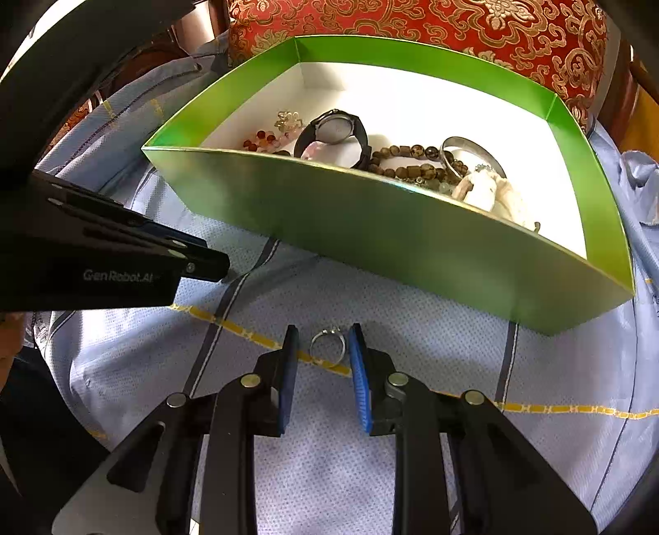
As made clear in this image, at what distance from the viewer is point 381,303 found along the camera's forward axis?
13.4 cm

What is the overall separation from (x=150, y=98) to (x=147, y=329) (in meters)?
0.242

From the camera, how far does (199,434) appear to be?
6.0 centimetres

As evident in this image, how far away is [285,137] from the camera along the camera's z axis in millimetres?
200

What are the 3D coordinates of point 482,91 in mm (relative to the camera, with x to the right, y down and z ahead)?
(150, -169, 163)

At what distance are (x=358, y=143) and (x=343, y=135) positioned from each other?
0.014 meters

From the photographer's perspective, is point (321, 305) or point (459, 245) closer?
point (459, 245)

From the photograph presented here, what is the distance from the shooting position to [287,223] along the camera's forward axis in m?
0.131

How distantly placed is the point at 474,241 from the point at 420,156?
0.401 feet

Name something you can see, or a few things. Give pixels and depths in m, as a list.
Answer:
- striped blue cloth [371, 473]: 0.093 m

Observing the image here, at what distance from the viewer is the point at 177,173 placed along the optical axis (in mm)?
127

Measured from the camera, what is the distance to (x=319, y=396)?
0.116 m

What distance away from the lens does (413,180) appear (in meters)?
0.151

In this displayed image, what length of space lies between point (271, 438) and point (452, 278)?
12.0 cm

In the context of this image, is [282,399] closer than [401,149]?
Yes

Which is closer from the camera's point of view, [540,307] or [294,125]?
[540,307]

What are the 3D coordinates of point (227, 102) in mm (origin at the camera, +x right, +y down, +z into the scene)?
(-80, -135, 163)

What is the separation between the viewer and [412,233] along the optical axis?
0.094 m
